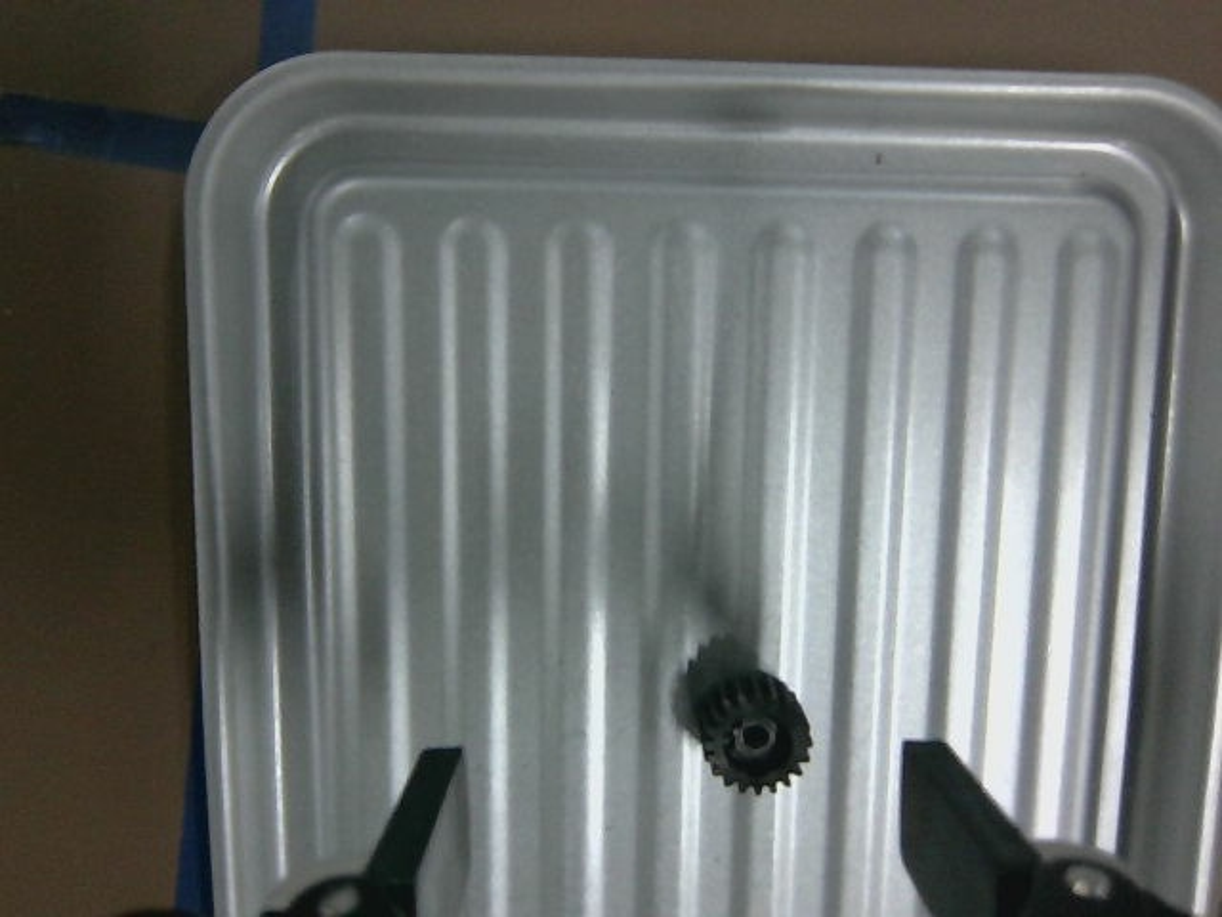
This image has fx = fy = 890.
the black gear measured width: 2.1 centimeters.
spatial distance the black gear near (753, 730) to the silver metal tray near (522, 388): 8.3 centimeters.
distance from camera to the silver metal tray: 17.6 centimeters.
